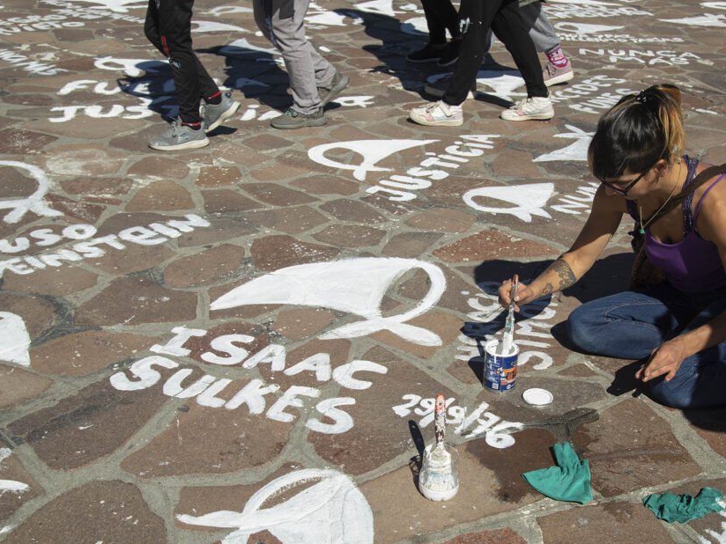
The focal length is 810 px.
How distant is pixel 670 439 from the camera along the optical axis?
2641 millimetres

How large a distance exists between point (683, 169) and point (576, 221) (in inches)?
61.3

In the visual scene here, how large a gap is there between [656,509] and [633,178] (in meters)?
1.00

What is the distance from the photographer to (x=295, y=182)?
4.62 m

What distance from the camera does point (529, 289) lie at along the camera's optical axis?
2883mm

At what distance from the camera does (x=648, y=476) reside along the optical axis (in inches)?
97.7

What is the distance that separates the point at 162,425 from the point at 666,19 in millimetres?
8080

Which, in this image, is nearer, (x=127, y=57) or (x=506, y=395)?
(x=506, y=395)

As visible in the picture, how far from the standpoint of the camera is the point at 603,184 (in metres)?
2.64

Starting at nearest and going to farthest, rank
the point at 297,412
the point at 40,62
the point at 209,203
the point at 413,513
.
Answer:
the point at 413,513
the point at 297,412
the point at 209,203
the point at 40,62

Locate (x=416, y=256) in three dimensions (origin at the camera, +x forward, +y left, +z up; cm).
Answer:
(381, -25, 7)

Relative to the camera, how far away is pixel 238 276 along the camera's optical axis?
3619 mm

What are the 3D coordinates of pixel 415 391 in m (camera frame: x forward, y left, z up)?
(2.88, -0.19, -0.42)

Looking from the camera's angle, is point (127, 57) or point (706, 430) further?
point (127, 57)

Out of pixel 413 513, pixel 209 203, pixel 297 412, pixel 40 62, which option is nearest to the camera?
pixel 413 513

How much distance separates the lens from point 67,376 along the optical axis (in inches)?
116

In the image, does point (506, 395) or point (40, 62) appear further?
point (40, 62)

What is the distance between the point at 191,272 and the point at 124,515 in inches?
58.7

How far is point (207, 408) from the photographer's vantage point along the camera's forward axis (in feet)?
9.09

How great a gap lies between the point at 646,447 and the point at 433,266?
4.58 feet

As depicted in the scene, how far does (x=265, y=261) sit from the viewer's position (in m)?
3.75

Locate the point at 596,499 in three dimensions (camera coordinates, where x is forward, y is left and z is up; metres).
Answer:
(2.39, -0.69, -0.67)

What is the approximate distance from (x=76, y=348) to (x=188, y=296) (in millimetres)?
537
